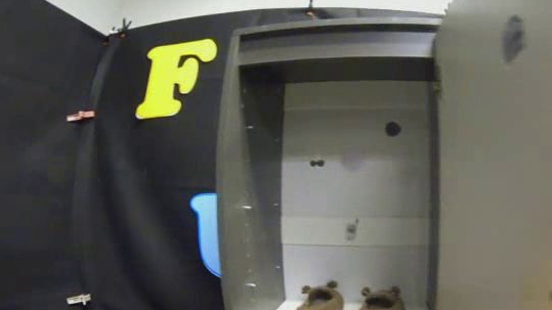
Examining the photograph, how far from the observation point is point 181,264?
937 mm

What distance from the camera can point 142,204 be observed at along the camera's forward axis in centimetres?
100.0

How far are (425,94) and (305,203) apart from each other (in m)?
0.421

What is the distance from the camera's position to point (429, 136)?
28.61 inches

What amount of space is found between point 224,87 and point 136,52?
775 millimetres

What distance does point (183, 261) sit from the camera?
3.079 feet

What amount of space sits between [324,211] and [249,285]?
0.284m

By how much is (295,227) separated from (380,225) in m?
0.206

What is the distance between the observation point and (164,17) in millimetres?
1216

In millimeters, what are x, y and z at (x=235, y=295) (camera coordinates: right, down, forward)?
(-87, 273, 545)

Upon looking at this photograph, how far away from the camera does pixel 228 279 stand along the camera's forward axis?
1.770ft

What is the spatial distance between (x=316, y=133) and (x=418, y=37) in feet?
1.224

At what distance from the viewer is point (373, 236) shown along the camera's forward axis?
2.407ft

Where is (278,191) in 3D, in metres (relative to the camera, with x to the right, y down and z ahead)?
(0.004, 0.100, 0.803)

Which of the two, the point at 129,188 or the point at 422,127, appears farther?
the point at 129,188

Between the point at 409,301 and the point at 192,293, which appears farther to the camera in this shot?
the point at 192,293

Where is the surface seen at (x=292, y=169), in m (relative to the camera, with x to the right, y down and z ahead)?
(0.040, 0.040, 0.825)

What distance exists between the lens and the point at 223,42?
1083 millimetres

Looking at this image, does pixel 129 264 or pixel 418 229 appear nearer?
pixel 418 229

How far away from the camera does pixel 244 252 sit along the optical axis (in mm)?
606

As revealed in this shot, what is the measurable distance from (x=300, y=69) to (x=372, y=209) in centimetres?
39.7
